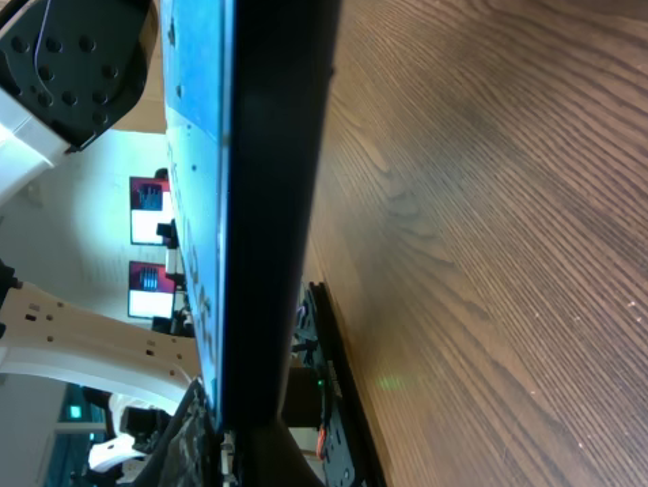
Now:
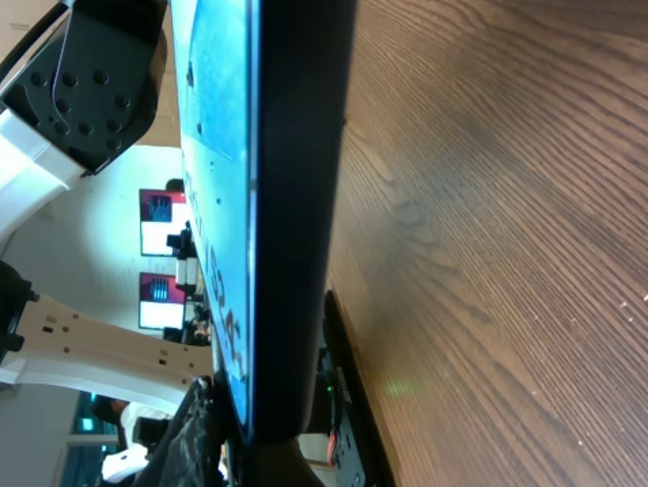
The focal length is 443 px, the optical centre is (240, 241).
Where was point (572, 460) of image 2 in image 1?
[571, 462]
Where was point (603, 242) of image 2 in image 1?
[612, 239]
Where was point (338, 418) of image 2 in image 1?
[329, 412]
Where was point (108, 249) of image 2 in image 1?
[98, 238]
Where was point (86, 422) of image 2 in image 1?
[74, 410]
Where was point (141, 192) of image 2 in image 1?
[132, 180]
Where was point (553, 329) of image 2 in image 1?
[555, 328]
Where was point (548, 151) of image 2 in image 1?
[554, 143]
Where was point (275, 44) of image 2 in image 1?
moved
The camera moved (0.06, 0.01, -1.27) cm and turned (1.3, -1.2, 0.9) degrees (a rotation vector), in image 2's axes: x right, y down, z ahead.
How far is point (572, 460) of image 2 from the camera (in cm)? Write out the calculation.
Same point in image 1: (571, 462)
Lens distortion: small
Corrected for the turn = (571, 462) rotated by (-1.3, 1.2, -0.9) degrees = (593, 473)
Disparity in x = 593 - 572 = 21 px
Pixels from centre = 593 - 240 = 353 px
Depth = (focal length * move right - pixels from centre * move ahead) / disparity = (443 * 0.06 - 353 * (-1.27)) / 21 = (26.58 - (-448.31)) / 21 = 474.89 / 21 = 22.6 cm
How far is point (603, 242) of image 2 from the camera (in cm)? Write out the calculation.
Same point in image 1: (612, 239)
Lens distortion: small
Corrected for the turn = (612, 239) rotated by (-1.3, 1.2, -0.9) degrees = (628, 243)
Disparity in x = 628 - 603 = 25 px
Pixels from centre = 628 - 240 = 388 px
Depth = (focal length * move right - pixels from centre * move ahead) / disparity = (443 * 0.06 - 388 * (-1.27)) / 25 = (26.58 - (-492.76)) / 25 = 519.34 / 25 = 20.8 cm
